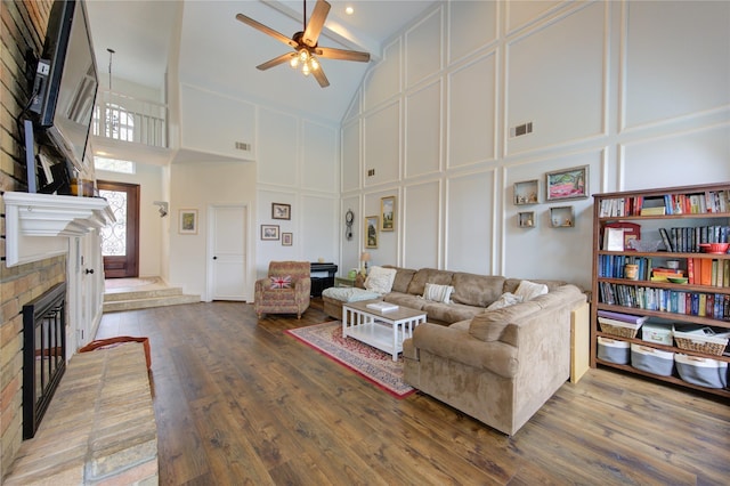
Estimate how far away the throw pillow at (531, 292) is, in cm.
349.8
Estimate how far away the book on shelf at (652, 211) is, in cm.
278.3
